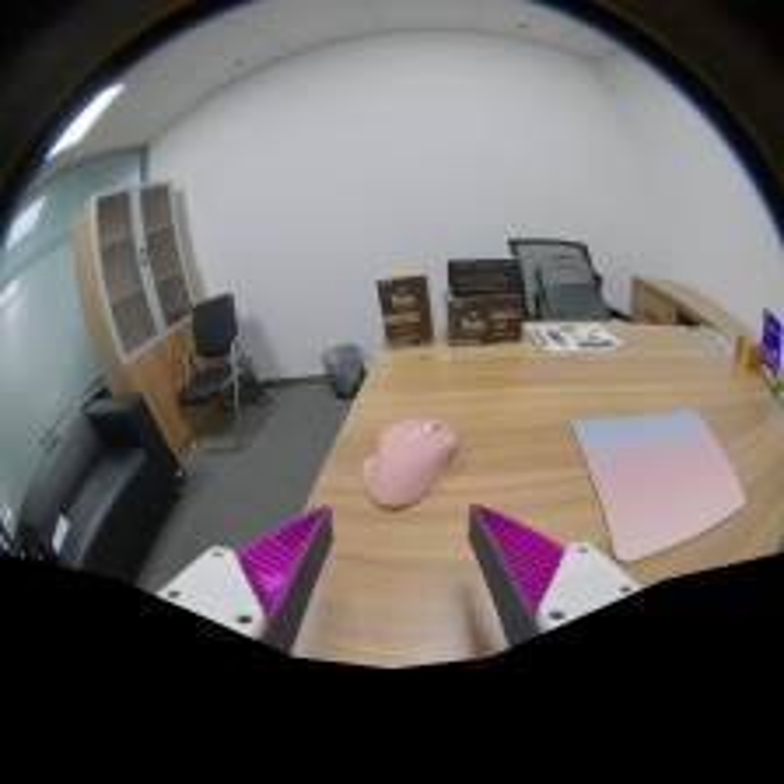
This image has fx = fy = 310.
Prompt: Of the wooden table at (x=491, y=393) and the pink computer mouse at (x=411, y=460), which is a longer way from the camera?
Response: the wooden table

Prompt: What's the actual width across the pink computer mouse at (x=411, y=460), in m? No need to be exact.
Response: 0.07 metres

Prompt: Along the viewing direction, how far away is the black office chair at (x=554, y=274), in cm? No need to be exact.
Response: 111 centimetres

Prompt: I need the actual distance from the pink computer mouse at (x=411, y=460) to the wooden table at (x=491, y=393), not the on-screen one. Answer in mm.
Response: 202 millimetres

